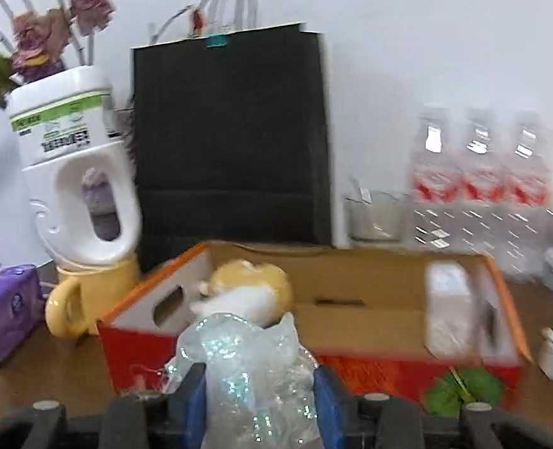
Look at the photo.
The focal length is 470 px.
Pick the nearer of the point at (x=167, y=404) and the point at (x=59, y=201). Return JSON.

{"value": "point at (x=167, y=404)"}

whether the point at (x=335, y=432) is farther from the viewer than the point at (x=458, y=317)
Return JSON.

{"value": false}

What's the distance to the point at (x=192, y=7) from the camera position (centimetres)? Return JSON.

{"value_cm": 59.7}

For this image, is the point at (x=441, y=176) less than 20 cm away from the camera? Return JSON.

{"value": false}

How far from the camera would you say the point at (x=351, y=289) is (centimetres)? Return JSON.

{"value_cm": 52.3}

